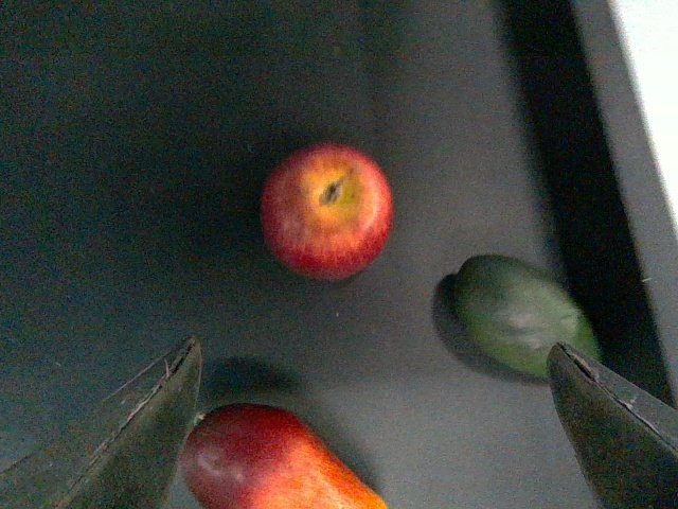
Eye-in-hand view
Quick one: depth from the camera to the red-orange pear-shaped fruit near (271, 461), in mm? 205 mm
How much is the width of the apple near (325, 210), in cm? 7.4 cm
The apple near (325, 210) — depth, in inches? 8.6 in
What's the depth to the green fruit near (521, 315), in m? 0.232 m
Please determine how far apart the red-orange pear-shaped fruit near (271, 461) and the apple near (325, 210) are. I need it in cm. 12.7 cm
